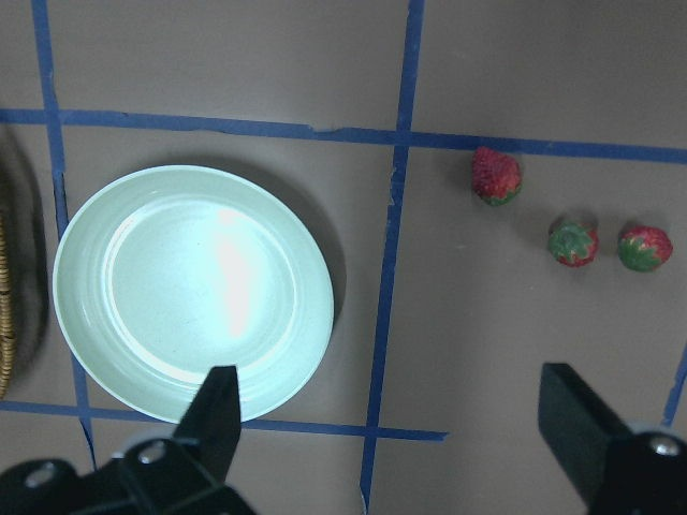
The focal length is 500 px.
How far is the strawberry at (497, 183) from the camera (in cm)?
32.4
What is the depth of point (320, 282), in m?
0.354
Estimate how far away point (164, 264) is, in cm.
36.3
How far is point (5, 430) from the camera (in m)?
0.423
